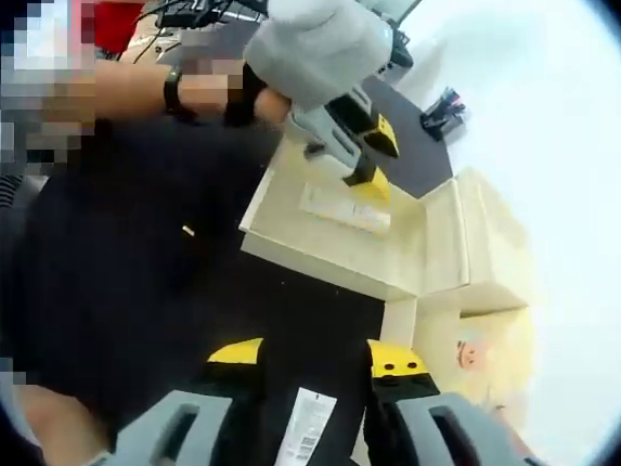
the spot at 309,246 observed depth	25.1 cm
the spot at 441,360 depth estimate	21.0 cm
the spot at 442,380 camera distance	19.7 cm
the spot at 130,282 depth (from camera)	16.1 cm
the spot at 392,83 z-depth	106.6 cm
the spot at 382,44 distance from lens	8.3 cm
